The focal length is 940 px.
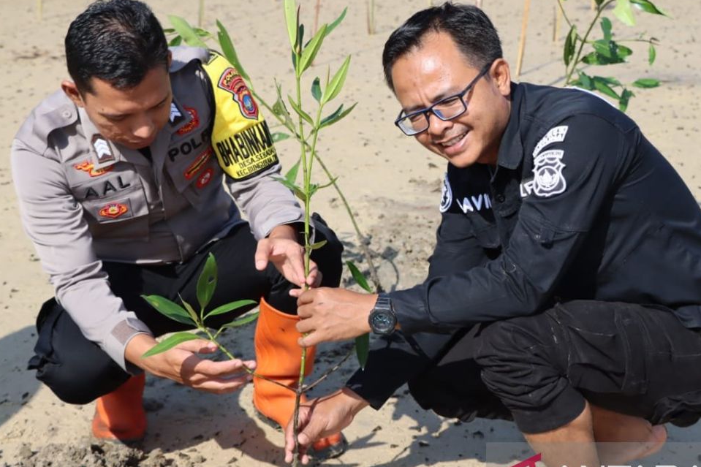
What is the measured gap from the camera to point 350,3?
8089 millimetres

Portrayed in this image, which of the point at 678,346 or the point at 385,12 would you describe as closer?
the point at 678,346

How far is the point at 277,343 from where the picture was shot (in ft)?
7.71

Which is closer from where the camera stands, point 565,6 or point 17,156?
point 17,156

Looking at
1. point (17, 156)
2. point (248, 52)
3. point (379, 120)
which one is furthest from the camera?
point (248, 52)

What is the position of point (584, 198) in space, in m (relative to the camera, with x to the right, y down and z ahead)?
(0.46, -0.07, 1.86)

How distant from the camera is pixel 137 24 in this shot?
2066 millimetres

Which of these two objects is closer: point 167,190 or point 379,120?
point 167,190

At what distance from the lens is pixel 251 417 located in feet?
8.79

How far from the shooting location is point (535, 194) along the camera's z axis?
6.22ft

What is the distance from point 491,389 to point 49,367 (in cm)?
111

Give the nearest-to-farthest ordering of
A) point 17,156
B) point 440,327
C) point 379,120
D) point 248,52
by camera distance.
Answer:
point 440,327
point 17,156
point 379,120
point 248,52

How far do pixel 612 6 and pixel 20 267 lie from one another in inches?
226

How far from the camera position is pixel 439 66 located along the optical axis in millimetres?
1932

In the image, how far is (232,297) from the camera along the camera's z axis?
2494mm

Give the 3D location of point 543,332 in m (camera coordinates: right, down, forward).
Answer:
(0.41, 0.21, 2.00)

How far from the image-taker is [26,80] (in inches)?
235

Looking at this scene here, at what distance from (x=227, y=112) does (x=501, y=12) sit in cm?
556

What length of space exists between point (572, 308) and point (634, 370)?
183 millimetres

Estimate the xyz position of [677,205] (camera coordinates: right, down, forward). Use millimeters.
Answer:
(711, -60, 2035)

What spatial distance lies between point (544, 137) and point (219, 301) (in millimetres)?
1011

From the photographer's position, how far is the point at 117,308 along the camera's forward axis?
2235mm

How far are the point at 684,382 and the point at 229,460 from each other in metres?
1.17
